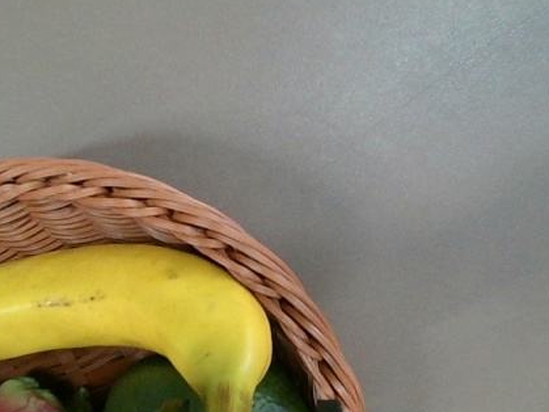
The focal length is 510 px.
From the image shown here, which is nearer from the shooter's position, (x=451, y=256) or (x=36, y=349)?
(x=36, y=349)

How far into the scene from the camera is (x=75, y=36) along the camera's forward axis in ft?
0.80

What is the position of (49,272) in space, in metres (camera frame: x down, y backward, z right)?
(0.024, -0.184, -0.082)

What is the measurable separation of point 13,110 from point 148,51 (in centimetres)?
6.9

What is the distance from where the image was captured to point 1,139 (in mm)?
243

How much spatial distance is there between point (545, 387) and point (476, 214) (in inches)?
3.84

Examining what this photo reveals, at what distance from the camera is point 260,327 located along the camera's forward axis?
0.17 metres

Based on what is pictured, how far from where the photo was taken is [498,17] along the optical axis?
241 mm

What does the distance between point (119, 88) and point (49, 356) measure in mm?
127

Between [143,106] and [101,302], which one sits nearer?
[101,302]

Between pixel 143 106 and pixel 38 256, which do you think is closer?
pixel 38 256

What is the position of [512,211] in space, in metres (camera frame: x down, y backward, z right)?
(0.003, -0.245, 0.117)

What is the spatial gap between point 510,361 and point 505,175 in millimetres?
94

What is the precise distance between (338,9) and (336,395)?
0.565ft

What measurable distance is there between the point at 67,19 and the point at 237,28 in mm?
80

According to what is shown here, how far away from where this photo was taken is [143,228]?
18.4 cm

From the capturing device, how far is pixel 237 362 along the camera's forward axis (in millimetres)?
158

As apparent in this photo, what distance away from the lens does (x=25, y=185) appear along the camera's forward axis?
6.74 inches

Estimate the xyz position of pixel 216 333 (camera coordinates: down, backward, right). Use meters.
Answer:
(0.041, -0.162, -0.019)

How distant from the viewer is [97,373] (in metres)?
0.22

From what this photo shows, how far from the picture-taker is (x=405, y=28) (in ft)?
0.79
